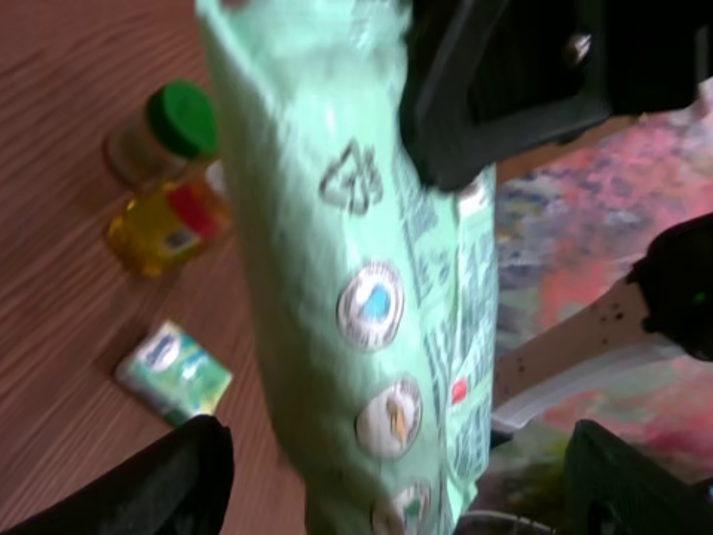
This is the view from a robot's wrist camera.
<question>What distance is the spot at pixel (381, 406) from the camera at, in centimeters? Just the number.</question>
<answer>7.2</answer>
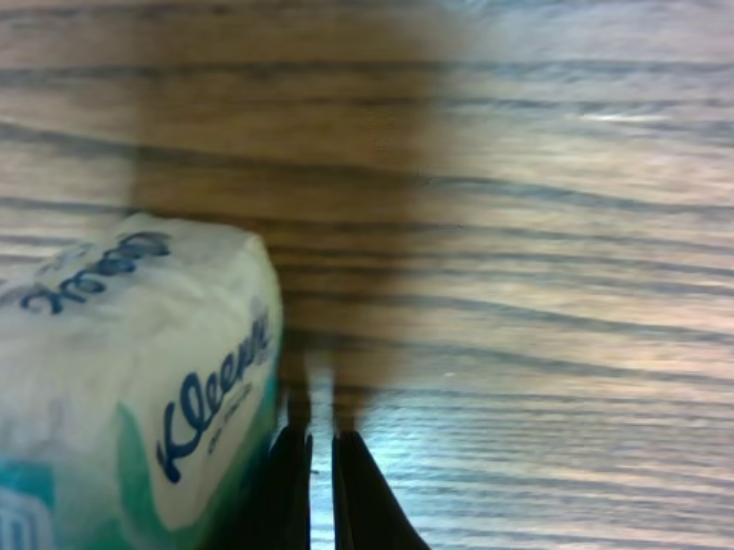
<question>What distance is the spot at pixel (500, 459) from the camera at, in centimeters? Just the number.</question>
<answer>10.4</answer>
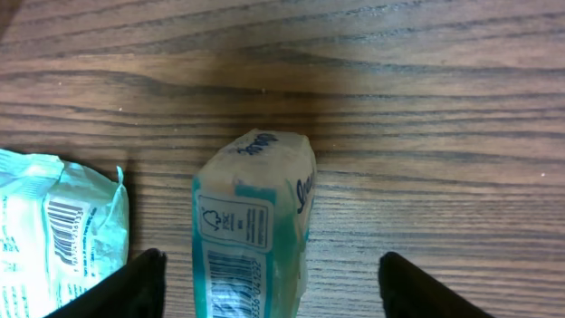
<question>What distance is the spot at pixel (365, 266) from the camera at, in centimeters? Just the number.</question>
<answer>12.7</answer>
